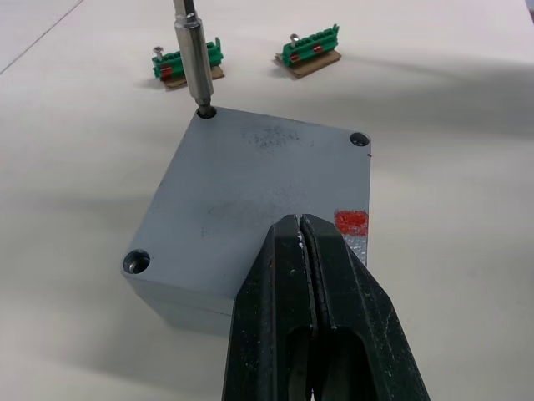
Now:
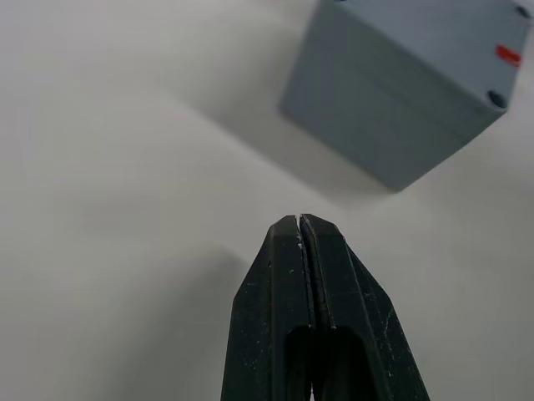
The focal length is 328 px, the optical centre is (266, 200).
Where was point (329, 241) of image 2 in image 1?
on the gripper
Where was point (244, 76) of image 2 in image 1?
[122, 304]
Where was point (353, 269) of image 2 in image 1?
on the gripper
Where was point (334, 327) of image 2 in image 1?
on the gripper
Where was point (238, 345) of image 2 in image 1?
on the gripper
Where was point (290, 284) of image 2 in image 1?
on the gripper
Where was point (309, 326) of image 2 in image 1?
on the gripper
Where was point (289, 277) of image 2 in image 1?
on the gripper
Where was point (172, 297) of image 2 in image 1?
out of view
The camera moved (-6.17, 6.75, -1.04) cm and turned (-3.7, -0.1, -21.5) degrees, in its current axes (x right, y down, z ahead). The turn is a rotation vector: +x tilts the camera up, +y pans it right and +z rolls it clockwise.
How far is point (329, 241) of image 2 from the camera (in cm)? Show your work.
Match in image 1: it moves with the camera, so can't triangulate
Estimated depth ≈ 7.4 cm
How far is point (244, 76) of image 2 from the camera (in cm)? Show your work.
Match in image 1: (122, 304)
Lens distortion: small
Corrected for the turn = (122, 304) rotated by (3.7, 0.1, 21.5) degrees = (101, 223)
Shift in y = 223 − 76 = 147 px
Pixels from centre = 223 − 200 = 23 px
Depth = (focal length × move down − pixels from centre × move ahead) / shift = (328 × 6.75 − 23 × (-1.04)) / 147 = (2214 − (-23.92)) / 147 = 2237.92 / 147 = 15.2 cm
